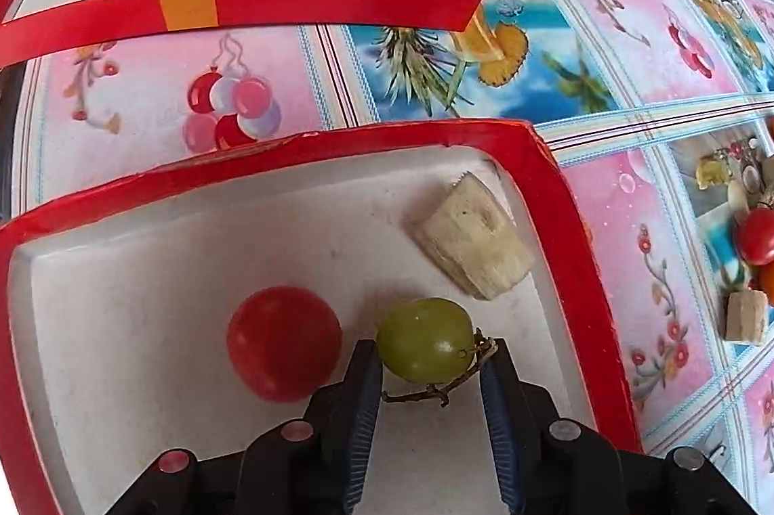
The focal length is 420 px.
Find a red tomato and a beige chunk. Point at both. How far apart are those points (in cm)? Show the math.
Red tomato: at (282, 332), depth ≈ 10.1 cm
Beige chunk: at (470, 237), depth ≈ 12.7 cm
Difference across the image ≈ 5.6 cm
Depth difference = 12.7 − 10.1 = 2.6 cm
Distance = √(difference across the image² + depth difference²) = √(5.6² + 2.6²) = 6.2 cm
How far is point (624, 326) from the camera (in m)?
0.166
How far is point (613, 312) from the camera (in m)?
0.166
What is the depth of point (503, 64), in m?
0.183
